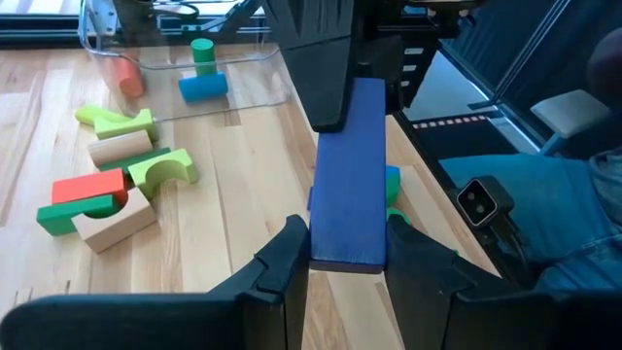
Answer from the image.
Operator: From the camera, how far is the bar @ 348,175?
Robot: 10.8 cm.
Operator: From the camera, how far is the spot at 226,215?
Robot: 33.9 cm.
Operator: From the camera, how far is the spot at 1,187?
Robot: 32.4 cm.
